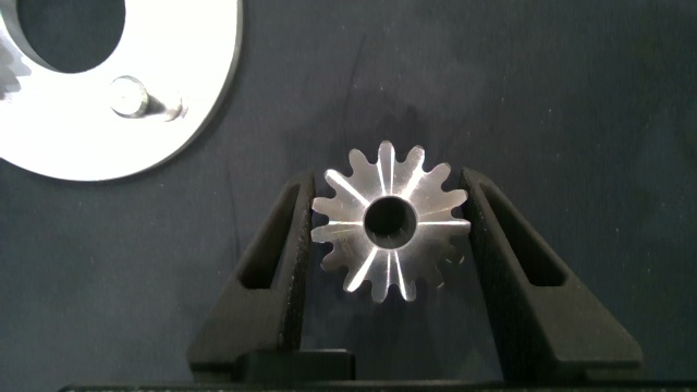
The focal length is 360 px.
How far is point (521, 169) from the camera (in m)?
0.146
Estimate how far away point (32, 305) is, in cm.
16.8
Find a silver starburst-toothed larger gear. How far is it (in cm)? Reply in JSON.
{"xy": [407, 224], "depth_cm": 11.5}
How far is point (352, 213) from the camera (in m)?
0.108
